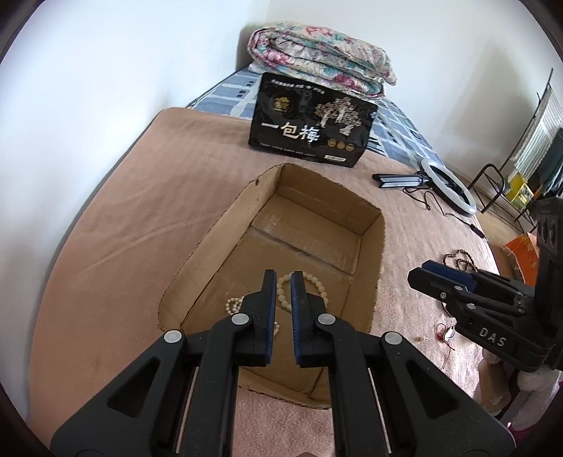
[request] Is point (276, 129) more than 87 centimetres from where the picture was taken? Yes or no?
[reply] No.
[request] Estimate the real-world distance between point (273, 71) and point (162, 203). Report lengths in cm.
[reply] 90.7 centimetres.
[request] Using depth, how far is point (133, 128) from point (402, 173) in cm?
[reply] 63.8 centimetres.
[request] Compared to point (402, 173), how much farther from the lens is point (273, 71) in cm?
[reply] 35.6 centimetres.
